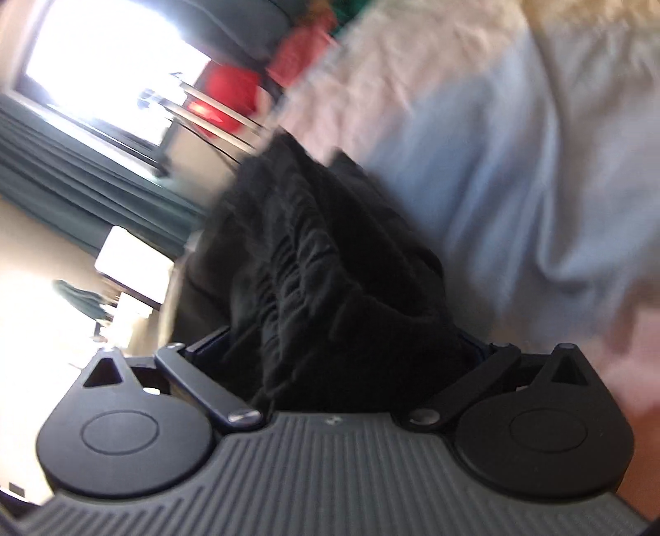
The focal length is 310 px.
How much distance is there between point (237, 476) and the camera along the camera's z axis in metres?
0.042

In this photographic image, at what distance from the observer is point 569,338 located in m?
0.106

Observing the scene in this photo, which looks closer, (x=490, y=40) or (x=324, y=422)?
(x=324, y=422)

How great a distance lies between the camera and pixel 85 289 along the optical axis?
150.1 centimetres

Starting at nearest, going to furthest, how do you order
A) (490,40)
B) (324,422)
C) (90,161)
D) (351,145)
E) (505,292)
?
(324,422)
(505,292)
(490,40)
(351,145)
(90,161)

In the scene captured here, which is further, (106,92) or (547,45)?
(106,92)

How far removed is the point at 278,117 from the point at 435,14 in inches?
13.60

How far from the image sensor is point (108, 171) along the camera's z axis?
4.574 feet

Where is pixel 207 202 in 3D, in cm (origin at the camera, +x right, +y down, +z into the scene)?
(-79.4, -35.0, 175.0)

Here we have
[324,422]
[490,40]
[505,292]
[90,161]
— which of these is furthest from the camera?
[90,161]

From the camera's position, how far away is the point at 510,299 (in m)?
0.133

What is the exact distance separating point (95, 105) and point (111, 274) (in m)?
1.074

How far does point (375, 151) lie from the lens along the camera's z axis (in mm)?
269

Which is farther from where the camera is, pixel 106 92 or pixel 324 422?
pixel 106 92

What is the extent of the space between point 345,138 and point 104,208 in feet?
6.298

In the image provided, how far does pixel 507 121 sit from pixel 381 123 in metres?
0.147

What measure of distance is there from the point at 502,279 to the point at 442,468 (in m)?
0.116

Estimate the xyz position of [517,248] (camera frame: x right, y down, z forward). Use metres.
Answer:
(0.089, -0.006, 0.134)

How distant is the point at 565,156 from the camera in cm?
12.1

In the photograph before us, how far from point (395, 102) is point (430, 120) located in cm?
7.5

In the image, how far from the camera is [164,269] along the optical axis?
53.26 inches

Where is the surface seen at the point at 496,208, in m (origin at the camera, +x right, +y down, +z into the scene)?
(0.087, -0.028, 0.151)

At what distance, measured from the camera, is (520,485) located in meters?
0.036
